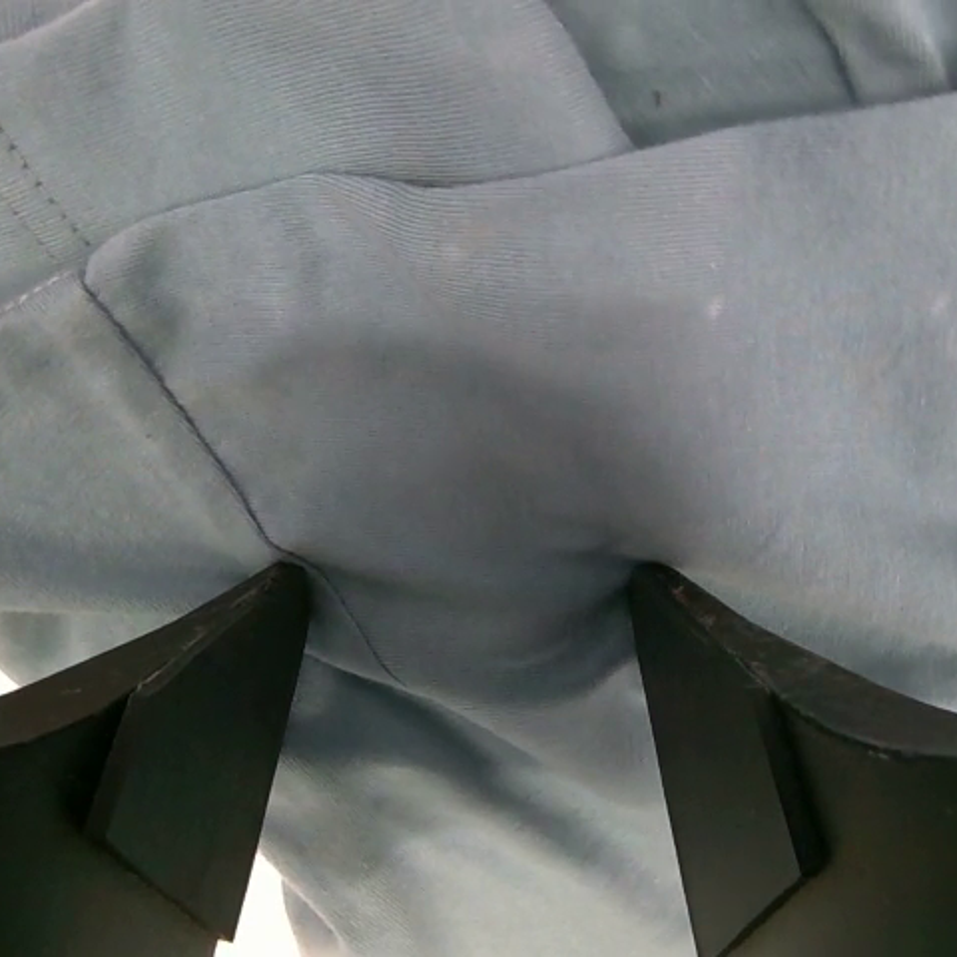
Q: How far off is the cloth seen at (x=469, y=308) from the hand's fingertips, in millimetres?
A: 53 millimetres
